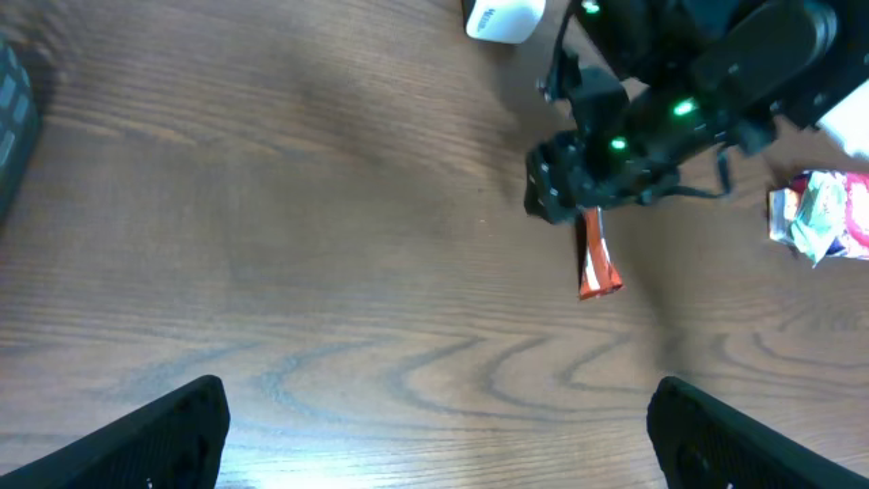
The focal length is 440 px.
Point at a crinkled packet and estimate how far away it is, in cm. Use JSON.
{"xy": [819, 208], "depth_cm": 60.6}
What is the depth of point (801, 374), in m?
0.603
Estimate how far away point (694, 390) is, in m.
0.083
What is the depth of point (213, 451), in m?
0.090
